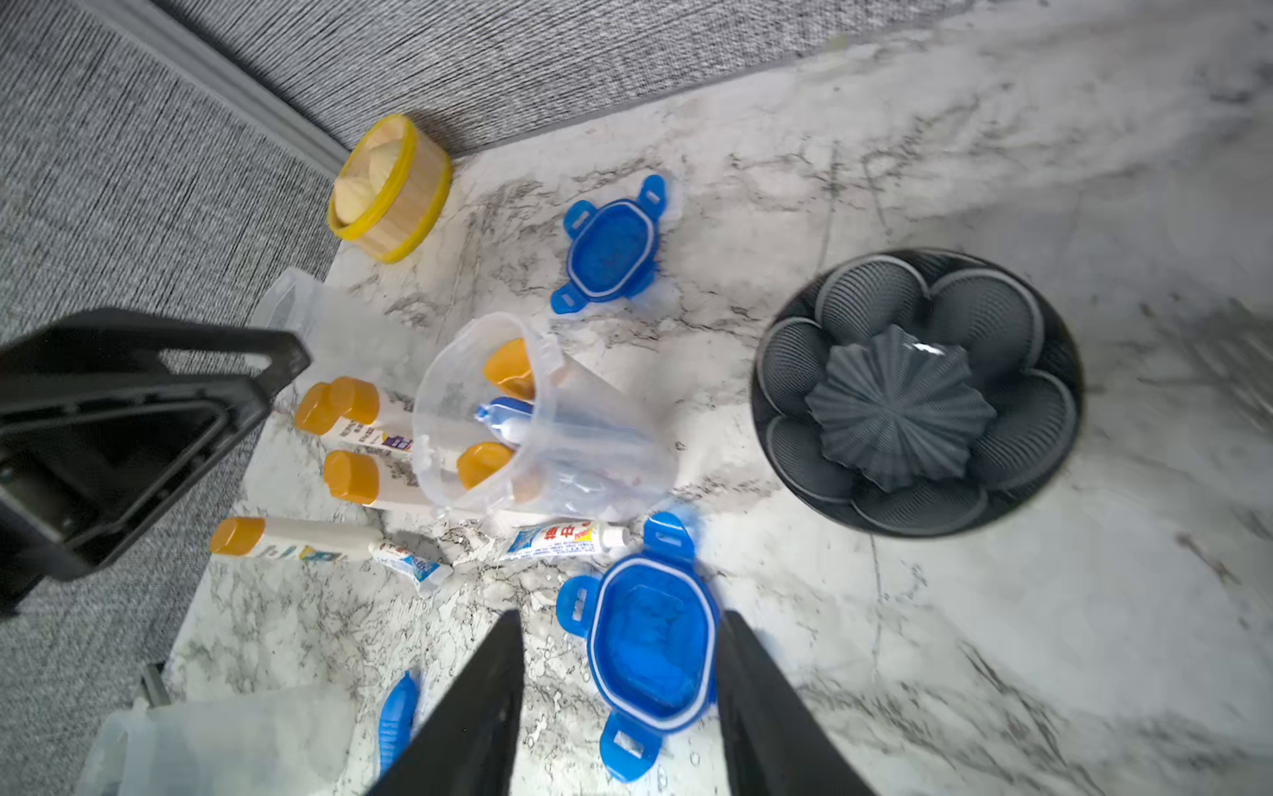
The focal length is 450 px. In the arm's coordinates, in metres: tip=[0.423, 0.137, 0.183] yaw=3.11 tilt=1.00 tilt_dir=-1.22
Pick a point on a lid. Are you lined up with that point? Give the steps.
Lid: at (651, 647)
Where the gripper would land if lowered straight down: (790, 622)
Gap right in the picture: about -0.081 m
Gap up in the picture: about -0.014 m
Picture right, in the arm's axes = (cos(yaw), sin(yaw)) = (cos(3.11), sin(3.11)) = (-1.000, 0.032)
Picture up, in the arm's axes = (-sin(yaw), cos(yaw)) = (-0.032, -1.000)
Move = gap right * picture right + gap up * picture up = -0.081 * (-1.000, 0.032) + (-0.014) * (-0.032, -1.000) = (0.081, 0.011) m
New position = tip + move = (0.423, 0.137) + (0.081, 0.011) = (0.504, 0.148) m
Length of the move = sqrt(0.081^2 + 0.011^2) = 0.082 m
Lined up (within 0.02 m)? 0.082 >= 0.02, so no
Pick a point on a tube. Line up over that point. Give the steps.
Tube: at (561, 540)
Where the gripper would land if lowered straight down: (790, 622)
Gap right in the picture: about -0.136 m
Gap up in the picture: about 0.043 m
Picture right, in the arm's axes = (cos(yaw), sin(yaw)) = (cos(3.11), sin(3.11)) = (-1.000, 0.032)
Picture up, in the arm's axes = (-sin(yaw), cos(yaw)) = (-0.032, -1.000)
Move = gap right * picture right + gap up * picture up = -0.136 * (-1.000, 0.032) + 0.043 * (-0.032, -1.000) = (0.135, -0.047) m
New position = tip + move = (0.423, 0.137) + (0.135, -0.047) = (0.558, 0.090) m
Length of the move = sqrt(0.135^2 + (-0.047)^2) = 0.143 m
Lined up before the move (within 0.02 m)? 0.143 >= 0.02, so no
